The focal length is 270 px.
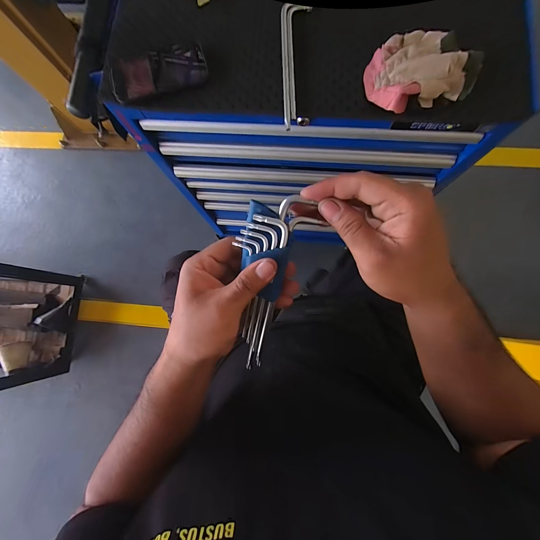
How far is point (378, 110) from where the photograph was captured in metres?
0.409

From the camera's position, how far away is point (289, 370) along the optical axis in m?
0.322

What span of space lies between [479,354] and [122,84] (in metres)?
0.598

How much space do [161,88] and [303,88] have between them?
229mm

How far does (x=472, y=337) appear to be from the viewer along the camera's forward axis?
230 millimetres

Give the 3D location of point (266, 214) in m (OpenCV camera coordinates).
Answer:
(-0.003, -0.047, 0.230)

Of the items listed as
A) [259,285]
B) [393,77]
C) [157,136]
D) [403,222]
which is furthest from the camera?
[157,136]

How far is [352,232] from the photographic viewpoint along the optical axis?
0.684 feet

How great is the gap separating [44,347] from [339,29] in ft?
5.421

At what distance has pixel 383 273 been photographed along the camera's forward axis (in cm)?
20.0

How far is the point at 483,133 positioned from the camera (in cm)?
44.8

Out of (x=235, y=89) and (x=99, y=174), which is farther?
(x=99, y=174)

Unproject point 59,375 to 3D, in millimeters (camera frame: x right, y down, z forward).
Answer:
(-1021, 513, 1314)

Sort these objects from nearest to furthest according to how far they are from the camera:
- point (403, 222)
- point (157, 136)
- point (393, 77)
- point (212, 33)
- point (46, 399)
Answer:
1. point (403, 222)
2. point (393, 77)
3. point (212, 33)
4. point (157, 136)
5. point (46, 399)

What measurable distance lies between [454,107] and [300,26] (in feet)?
0.922

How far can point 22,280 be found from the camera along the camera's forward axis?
1353 mm

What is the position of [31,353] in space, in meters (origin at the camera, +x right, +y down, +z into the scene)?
(-1.139, 0.399, 1.291)

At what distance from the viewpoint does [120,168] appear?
1.542m

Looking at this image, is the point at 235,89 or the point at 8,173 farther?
the point at 8,173

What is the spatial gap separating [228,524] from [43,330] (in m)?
1.535

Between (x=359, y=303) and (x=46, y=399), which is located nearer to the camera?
(x=359, y=303)

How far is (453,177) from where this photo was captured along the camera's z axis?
0.564 metres

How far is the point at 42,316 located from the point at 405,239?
1.575 meters
